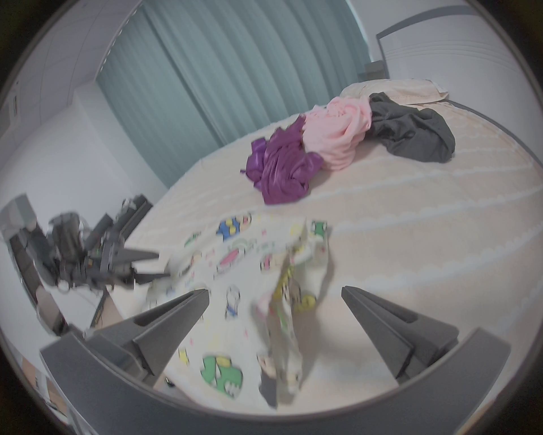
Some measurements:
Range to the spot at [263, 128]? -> 104.5 centimeters
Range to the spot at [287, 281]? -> 12.0 centimeters
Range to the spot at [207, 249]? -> 21.7 centimeters
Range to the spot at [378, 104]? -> 22.0 centimeters
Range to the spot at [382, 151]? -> 25.2 centimeters
